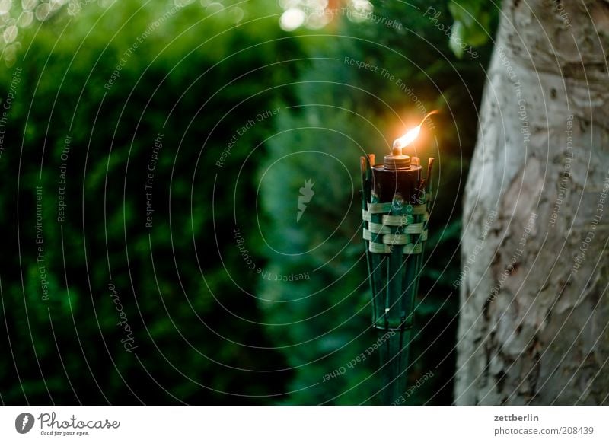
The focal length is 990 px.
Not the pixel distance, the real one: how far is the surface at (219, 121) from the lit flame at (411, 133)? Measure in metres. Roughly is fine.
roughly 0.5 m

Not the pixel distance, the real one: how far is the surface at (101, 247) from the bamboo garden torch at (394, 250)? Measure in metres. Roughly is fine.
roughly 0.6 m

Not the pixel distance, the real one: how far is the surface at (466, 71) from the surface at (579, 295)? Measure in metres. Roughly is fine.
roughly 0.4 m

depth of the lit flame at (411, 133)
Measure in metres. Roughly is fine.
roughly 1.2 m

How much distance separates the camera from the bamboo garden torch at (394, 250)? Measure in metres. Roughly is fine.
roughly 1.2 m

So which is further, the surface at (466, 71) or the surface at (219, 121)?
the surface at (219, 121)

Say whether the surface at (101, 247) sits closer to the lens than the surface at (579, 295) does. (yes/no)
no

